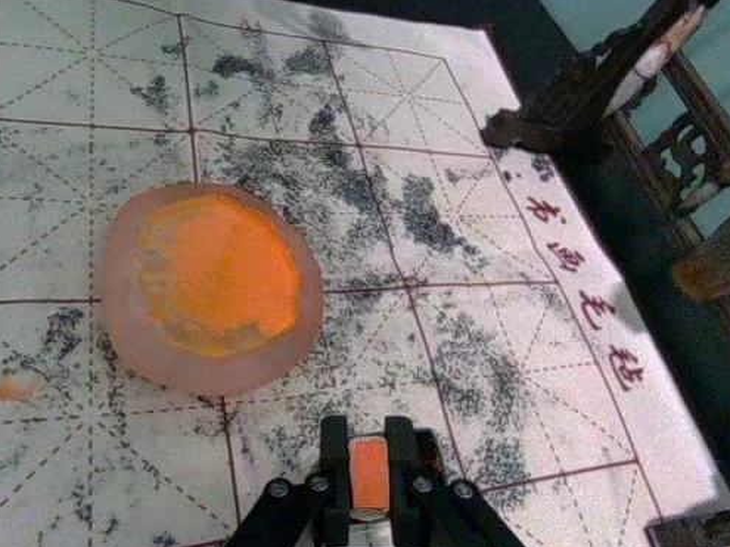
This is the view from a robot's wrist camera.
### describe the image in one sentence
A black gripper holds a small block with an orange end over a white, ink-stained calligraphy mat with a grid, next to a round pinkish item with an orange middle, with dark carved woodwork at the upper right.

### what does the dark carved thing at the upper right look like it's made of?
Dark wood

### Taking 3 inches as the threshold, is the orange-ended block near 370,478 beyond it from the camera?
yes

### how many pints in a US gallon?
8 pints

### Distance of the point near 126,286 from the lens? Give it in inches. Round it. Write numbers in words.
nine inches

